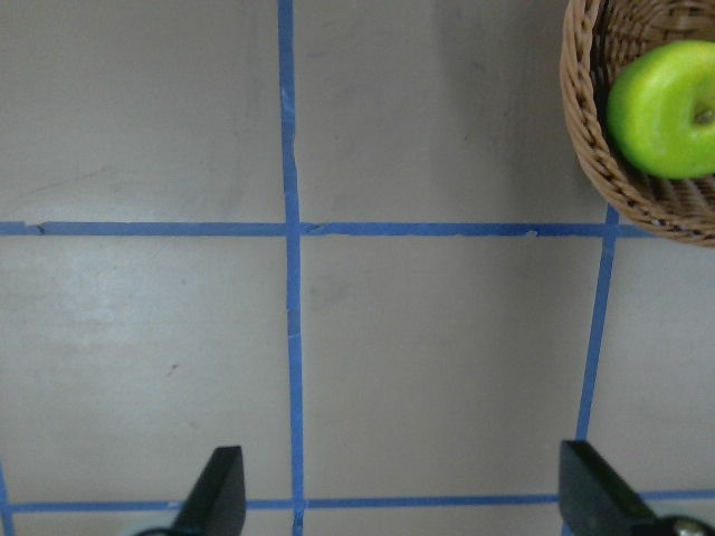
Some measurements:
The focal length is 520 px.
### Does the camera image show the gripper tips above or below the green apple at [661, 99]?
In the camera image, the gripper tips are below the green apple at [661, 99].

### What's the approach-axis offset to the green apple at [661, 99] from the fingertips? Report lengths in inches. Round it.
The green apple at [661, 99]: 6 inches.

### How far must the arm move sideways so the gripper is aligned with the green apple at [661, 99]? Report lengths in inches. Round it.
About 6 inches right.

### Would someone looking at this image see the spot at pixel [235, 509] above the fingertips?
No.

